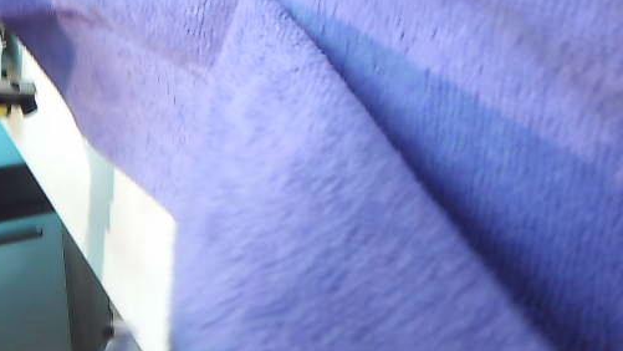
How much left-right adjustment before the fingers are lined up with the cloth at pixel 387,188?
Right: 4.4 centimeters.
Along the approach direction, how far is the cloth at pixel 387,188 past the fingertips?
4.1 centimeters.
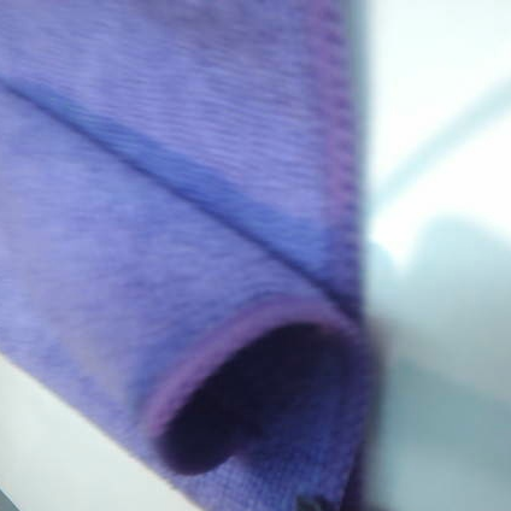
How much left-right adjustment before the fingers are lined up with the cloth at pixel 101,218?
Left: 1.5 centimeters.
Along the approach direction, how far is the cloth at pixel 101,218 past the fingertips?
6.5 centimeters.
